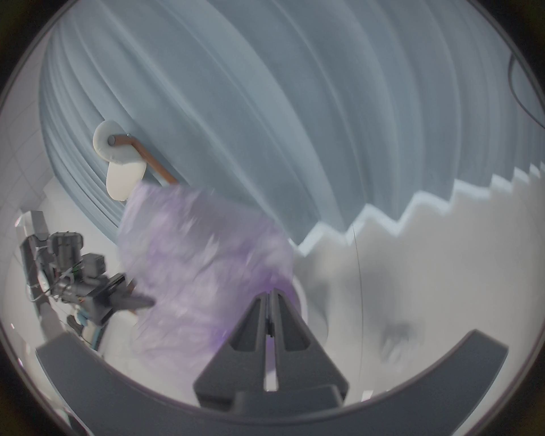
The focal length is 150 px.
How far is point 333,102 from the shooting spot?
0.26m

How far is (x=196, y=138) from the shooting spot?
1.265 ft

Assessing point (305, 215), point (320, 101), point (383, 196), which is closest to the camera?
point (320, 101)

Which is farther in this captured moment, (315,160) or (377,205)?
(377,205)

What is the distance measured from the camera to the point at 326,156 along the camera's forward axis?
0.30m

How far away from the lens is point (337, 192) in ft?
1.16

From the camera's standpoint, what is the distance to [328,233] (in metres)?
0.54

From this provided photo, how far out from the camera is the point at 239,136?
0.33 metres

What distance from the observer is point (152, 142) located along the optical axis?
0.34 metres

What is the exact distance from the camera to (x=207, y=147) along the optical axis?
41.0cm

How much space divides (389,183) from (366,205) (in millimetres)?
166

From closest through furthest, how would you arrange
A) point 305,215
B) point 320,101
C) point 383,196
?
1. point 320,101
2. point 383,196
3. point 305,215

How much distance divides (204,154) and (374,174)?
501 millimetres

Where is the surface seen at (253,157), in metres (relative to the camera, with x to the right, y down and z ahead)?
(-0.044, -0.158, 0.361)

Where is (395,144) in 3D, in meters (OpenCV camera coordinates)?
(0.252, -0.150, 0.220)

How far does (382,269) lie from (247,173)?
0.46 meters

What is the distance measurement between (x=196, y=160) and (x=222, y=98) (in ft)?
0.68

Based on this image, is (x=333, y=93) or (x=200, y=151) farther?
(x=200, y=151)

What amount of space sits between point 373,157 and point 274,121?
254 mm

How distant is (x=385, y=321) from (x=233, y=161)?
55.3 cm

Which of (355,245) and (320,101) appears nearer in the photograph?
(320,101)

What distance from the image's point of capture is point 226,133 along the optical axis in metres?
0.31

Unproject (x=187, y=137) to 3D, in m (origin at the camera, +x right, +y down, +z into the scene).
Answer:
(-0.251, -0.243, 0.375)
